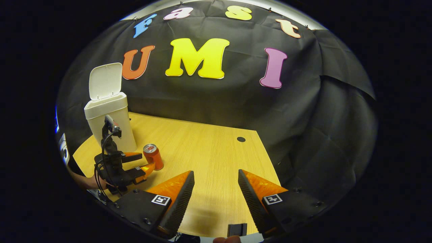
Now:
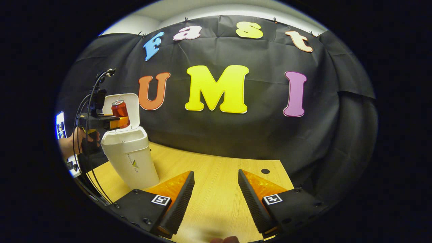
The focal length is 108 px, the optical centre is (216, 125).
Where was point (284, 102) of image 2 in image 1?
[261, 72]
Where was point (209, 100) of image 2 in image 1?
[188, 66]
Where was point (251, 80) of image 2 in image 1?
[231, 51]
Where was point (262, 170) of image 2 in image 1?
[237, 138]
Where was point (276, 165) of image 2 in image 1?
[253, 136]
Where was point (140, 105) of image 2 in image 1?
[123, 76]
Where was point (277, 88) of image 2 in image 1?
[256, 61]
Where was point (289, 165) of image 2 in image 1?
[265, 137]
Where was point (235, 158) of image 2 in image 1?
[211, 125]
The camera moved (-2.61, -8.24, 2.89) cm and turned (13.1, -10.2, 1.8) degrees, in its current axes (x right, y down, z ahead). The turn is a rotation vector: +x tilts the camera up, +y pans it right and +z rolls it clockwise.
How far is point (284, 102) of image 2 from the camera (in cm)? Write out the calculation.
Same point in image 1: (261, 72)
Lens distortion: too large to triangulate
Depth by eye ≈ 48.1 cm
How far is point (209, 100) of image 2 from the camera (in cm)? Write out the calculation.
Same point in image 1: (188, 66)
Lens distortion: too large to triangulate
Depth by eye ≈ 57.0 cm
